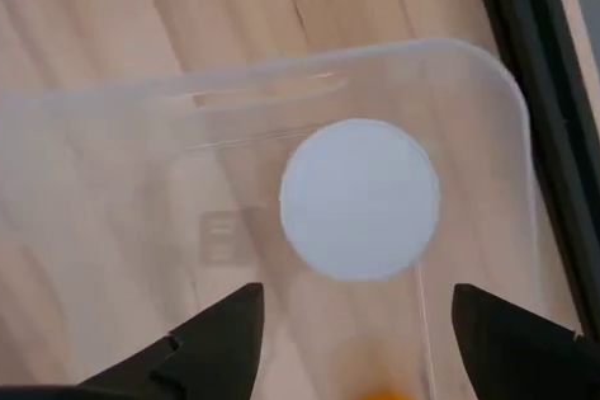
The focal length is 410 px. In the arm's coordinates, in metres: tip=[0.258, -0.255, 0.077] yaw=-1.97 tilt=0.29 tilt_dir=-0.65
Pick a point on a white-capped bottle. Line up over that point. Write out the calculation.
White-capped bottle: at (358, 198)
Where the gripper would land: (357, 288)
Error right in the image: about -0.001 m
Error up in the image: about 0.027 m
Image right, in the arm's axes = (cos(yaw), sin(yaw)) = (cos(-1.97), sin(-1.97)) = (-0.389, -0.921)
Image up, in the arm's axes = (-sin(yaw), cos(yaw)) = (0.921, -0.389)
Move = error right * image right + error up * image up = -0.001 * (-0.389, -0.921) + 0.027 * (0.921, -0.389) = (0.025, -0.010) m
Goal = tip + move = (0.258, -0.255) + (0.025, -0.010) = (0.283, -0.265) m
Length of the move = sqrt(0.025^2 + (-0.010)^2) = 0.027 m
Lined up before the move (within 0.02 m)? 0.027 >= 0.02, so no
